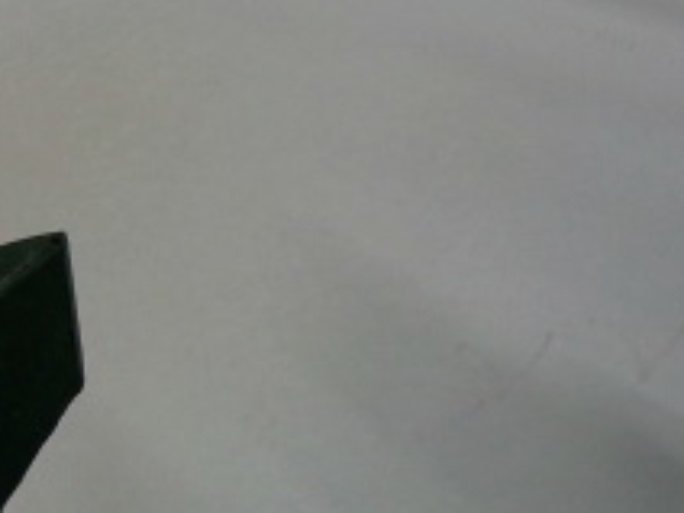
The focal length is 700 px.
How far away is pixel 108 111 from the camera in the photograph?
0.218 metres

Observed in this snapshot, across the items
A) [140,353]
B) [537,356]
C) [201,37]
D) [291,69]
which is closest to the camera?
[537,356]

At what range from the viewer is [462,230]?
16.1 centimetres

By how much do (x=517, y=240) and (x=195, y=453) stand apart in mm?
83

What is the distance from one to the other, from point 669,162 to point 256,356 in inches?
4.05

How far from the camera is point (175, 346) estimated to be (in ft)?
0.537

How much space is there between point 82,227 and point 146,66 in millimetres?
64

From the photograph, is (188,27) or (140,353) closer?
(140,353)

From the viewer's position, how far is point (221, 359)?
0.159 meters

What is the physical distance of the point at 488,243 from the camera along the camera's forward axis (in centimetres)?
15.8

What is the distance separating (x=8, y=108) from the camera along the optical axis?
0.232 metres

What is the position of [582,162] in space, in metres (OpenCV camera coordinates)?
(0.057, -0.022, 0.163)

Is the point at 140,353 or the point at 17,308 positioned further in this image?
the point at 140,353

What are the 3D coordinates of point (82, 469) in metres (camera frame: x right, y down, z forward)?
(-0.055, 0.045, 0.152)

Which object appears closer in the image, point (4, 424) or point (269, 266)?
point (4, 424)

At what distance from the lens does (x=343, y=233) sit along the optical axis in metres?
0.169

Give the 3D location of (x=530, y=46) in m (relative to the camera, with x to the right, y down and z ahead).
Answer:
(0.052, -0.058, 0.188)

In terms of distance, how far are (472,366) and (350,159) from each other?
0.066m

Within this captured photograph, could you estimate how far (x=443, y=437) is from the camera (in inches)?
5.38

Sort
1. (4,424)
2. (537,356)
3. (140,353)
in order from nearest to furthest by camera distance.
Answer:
(4,424), (537,356), (140,353)

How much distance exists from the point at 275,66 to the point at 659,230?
11.9 cm

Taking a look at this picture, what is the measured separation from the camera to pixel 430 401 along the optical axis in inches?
5.56
